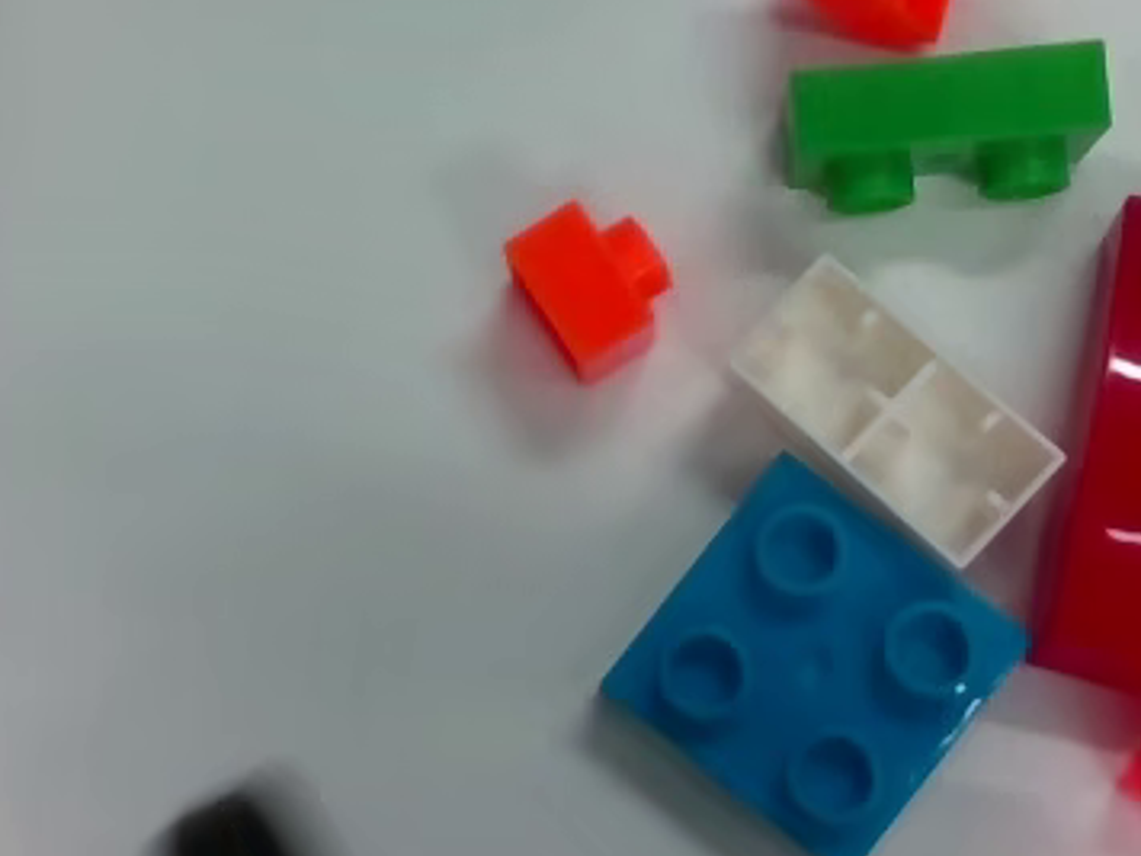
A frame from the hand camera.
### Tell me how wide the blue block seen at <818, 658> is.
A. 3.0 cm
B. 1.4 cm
A.

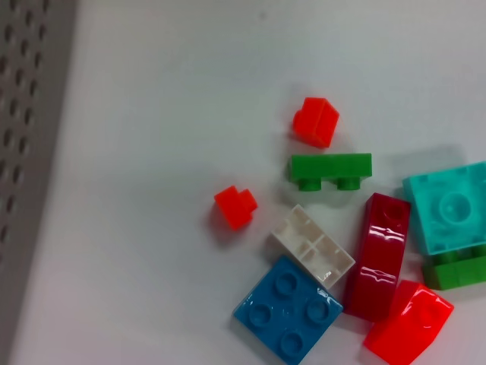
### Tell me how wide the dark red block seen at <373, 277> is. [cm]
1.6 cm.

